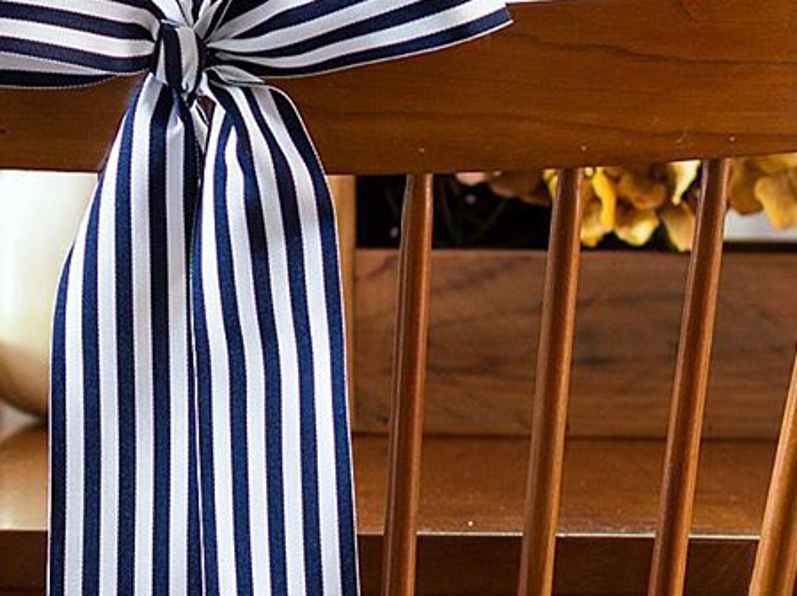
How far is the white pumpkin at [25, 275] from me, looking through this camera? 59.4 inches
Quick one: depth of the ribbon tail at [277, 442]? 38.4 inches
